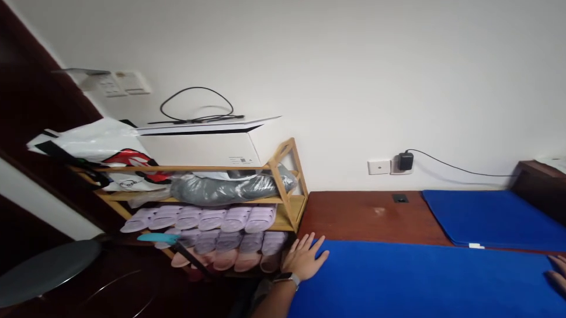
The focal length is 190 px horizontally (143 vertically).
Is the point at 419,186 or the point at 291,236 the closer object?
the point at 419,186

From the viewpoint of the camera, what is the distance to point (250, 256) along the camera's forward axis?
3.070ft

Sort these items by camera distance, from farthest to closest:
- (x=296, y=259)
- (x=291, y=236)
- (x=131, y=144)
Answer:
(x=291, y=236), (x=131, y=144), (x=296, y=259)

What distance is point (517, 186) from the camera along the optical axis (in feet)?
1.91

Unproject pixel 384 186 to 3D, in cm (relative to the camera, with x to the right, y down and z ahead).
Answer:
(43.8, 16.1, 74.3)

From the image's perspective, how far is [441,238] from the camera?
0.49 m

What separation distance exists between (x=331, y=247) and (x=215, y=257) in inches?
28.39

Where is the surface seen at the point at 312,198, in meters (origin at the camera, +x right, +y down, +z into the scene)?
(0.133, 0.234, 0.821)

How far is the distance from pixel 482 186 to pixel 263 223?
0.90m

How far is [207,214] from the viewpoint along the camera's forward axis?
0.83 meters

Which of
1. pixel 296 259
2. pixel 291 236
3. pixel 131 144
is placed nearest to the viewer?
pixel 296 259

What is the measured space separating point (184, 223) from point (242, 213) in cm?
23.5

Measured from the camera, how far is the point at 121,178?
2.647 feet

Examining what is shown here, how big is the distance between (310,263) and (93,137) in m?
0.77

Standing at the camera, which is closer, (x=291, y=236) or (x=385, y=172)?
(x=385, y=172)

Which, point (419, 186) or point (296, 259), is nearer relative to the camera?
point (296, 259)

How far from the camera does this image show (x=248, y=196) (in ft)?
1.98

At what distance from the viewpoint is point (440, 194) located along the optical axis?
0.67 m

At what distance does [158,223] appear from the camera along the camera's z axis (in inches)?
34.57

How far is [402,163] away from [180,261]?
4.004 feet

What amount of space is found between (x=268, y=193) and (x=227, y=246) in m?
0.54

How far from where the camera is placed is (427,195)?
676 millimetres

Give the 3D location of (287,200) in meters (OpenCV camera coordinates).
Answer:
(0.017, 0.172, 0.590)
